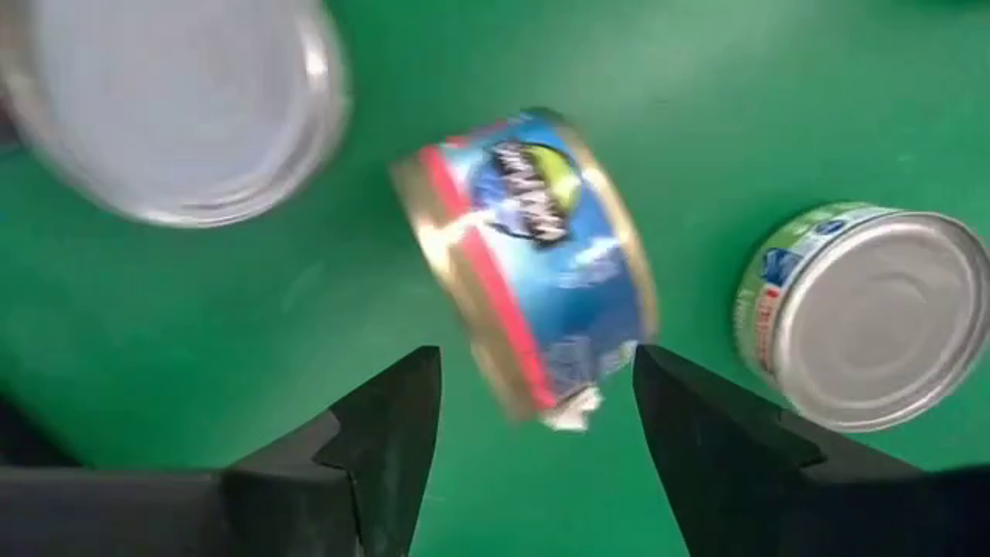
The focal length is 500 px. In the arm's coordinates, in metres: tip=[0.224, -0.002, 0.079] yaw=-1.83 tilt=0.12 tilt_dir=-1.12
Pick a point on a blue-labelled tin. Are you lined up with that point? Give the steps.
Blue-labelled tin: at (526, 265)
Spot straight below the gripper: (545, 370)
Error right in the image ≈ -0.004 m
Error up in the image ≈ 0.025 m
Image right, in the arm's axes = (cos(yaw), sin(yaw)) = (cos(-1.83), sin(-1.83)) = (-0.256, -0.967)
Image up, in the arm's axes = (-sin(yaw), cos(yaw)) = (0.967, -0.256)
Move = error right · image right + error up · image up = -0.004 · (-0.256, -0.967) + 0.025 · (0.967, -0.256) = (0.025, -0.003) m
New position = tip + move = (0.224, -0.002) + (0.025, -0.003) = (0.249, -0.005) m
Distance to move = √(0.025² + (-0.003)²) = 0.025 m
Lined up (within 0.02 m)? 0.025 ≥ 0.02, so no
